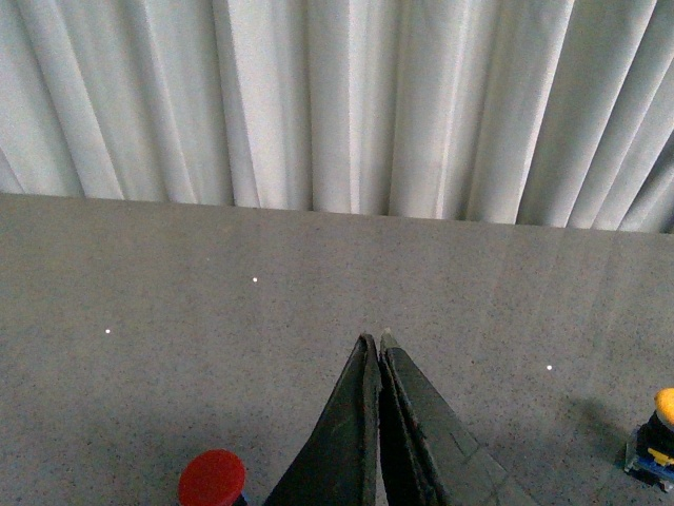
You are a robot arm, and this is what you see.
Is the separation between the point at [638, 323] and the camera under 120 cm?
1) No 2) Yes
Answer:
2
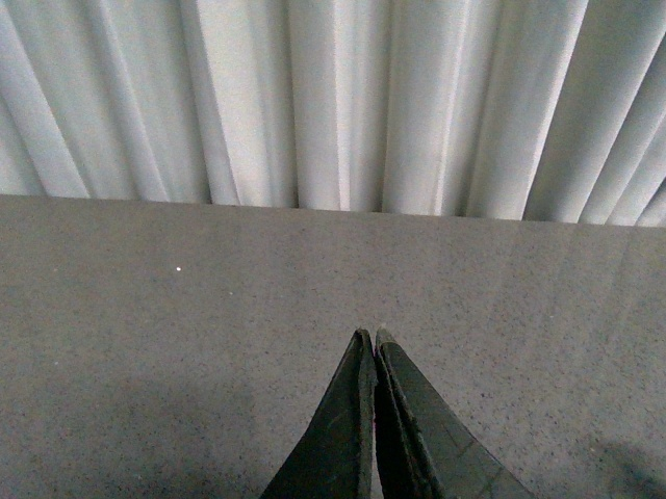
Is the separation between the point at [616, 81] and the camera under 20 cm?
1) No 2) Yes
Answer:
1
